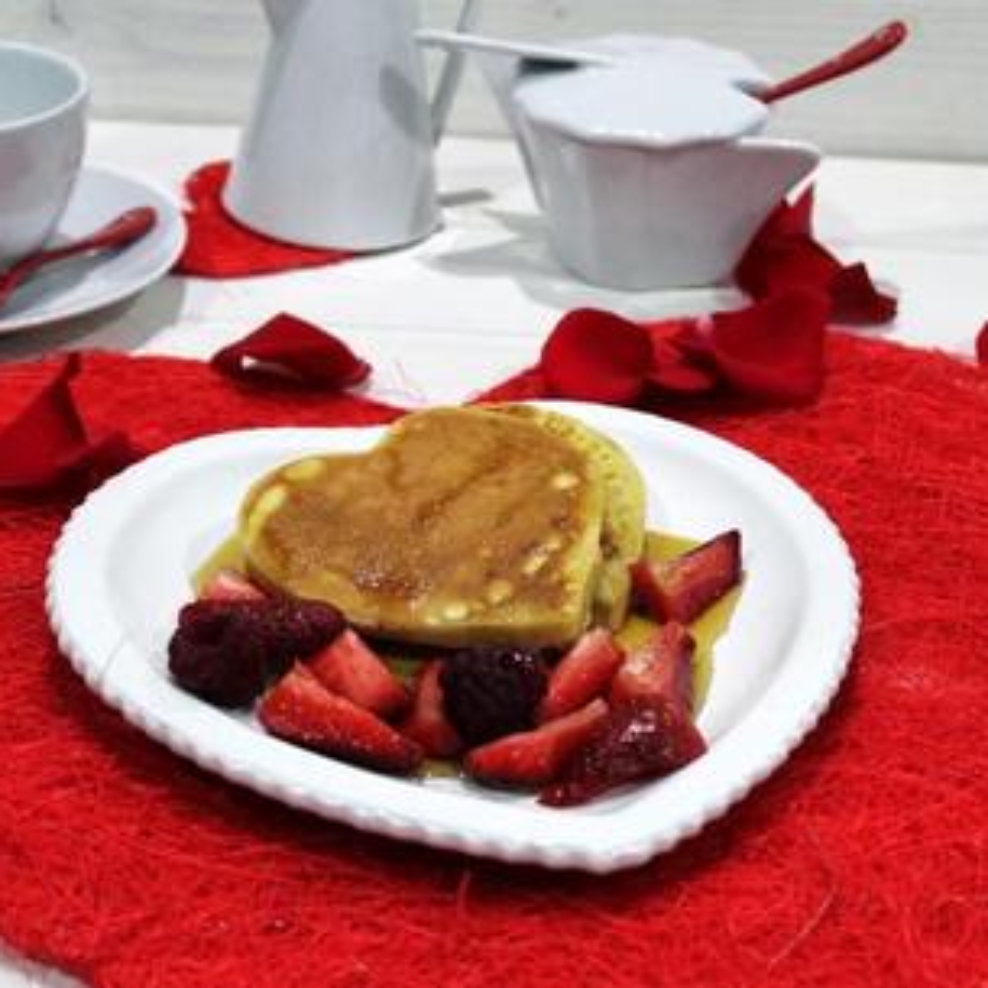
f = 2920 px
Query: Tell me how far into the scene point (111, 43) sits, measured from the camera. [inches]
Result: roughly 44.0 in
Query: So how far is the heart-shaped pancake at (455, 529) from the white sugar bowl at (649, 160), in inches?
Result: roughly 8.3 in
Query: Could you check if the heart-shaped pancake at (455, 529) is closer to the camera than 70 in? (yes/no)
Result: yes
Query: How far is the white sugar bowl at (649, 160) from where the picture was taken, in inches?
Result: roughly 37.3 in
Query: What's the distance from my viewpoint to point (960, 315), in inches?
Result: roughly 38.8 in
